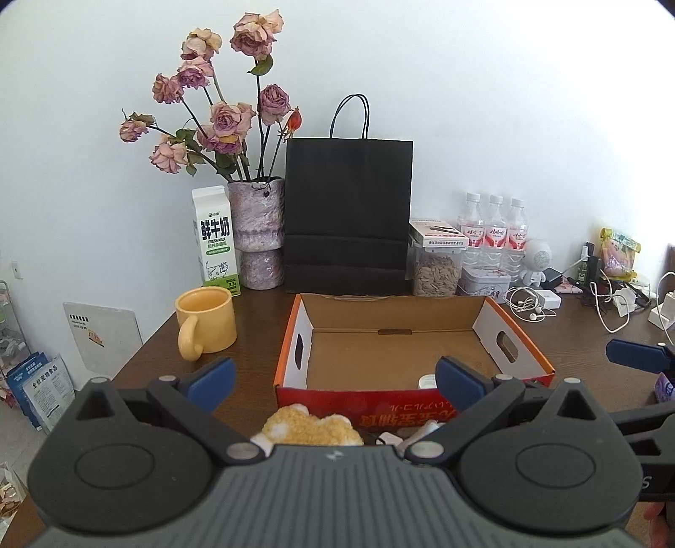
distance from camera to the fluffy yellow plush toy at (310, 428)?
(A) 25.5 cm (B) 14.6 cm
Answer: A
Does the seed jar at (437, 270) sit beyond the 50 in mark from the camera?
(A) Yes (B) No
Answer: B
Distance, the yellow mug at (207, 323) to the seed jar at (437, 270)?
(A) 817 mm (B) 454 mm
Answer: B
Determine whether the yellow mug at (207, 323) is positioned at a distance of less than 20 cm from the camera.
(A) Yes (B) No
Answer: B
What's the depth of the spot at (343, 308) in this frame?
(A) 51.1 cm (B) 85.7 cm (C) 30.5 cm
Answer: A
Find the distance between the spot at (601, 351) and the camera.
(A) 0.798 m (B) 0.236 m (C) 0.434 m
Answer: C
